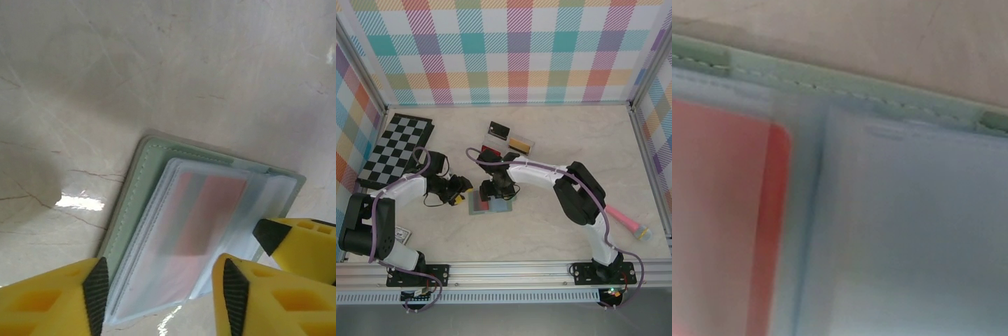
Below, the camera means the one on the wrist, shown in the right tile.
Input: How much distance separates the camera from the red card near <691, 259>? In inches, please.
Output: Around 4.2 inches.
Input: In this picture, how far from the camera is point <889, 73>? In inches, please.
Output: Around 3.4 inches.
Input: distance from camera to point <811, 184>? In inches, please.
Output: Around 3.6 inches.
Input: Not the pixel distance, the real one: how far is point <694, 115> from the red card near <691, 259>? In inches, please.
Output: Around 1.2 inches.
